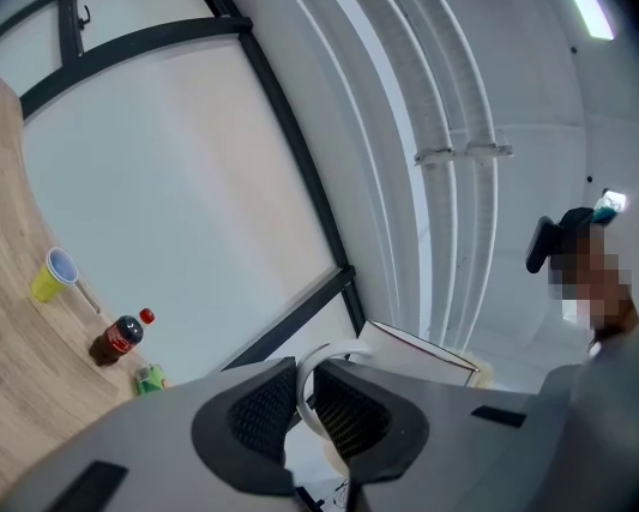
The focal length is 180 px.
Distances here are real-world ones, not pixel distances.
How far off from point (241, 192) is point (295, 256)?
45.0cm

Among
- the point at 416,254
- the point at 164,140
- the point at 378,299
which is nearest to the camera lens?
the point at 164,140

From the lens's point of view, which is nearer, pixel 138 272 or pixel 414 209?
pixel 138 272

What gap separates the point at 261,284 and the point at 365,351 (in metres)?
0.882

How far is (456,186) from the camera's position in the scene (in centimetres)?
73.6

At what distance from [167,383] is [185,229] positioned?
594 millimetres

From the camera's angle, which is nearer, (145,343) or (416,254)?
(145,343)

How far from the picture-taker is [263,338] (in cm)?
87.4

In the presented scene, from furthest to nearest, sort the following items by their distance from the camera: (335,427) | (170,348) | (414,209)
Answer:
(414,209)
(170,348)
(335,427)

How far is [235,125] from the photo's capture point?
0.711m

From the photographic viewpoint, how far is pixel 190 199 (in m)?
0.642

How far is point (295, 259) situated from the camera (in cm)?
103.4

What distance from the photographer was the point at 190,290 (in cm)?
67.6

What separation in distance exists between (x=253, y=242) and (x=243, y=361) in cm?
60.2

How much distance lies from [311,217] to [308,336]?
74.5 cm

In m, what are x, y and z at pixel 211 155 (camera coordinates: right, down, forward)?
(-0.467, -0.455, 0.670)

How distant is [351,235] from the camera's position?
1105mm

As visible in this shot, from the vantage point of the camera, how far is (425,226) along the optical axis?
97.6 cm

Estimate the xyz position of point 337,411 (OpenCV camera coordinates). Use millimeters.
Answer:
(11, 81, 76)

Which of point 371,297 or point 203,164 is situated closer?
point 203,164

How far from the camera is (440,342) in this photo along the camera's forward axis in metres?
1.249

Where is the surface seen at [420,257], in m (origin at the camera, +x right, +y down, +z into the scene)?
(0.595, 0.002, 1.010)

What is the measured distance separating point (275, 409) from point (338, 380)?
37 mm
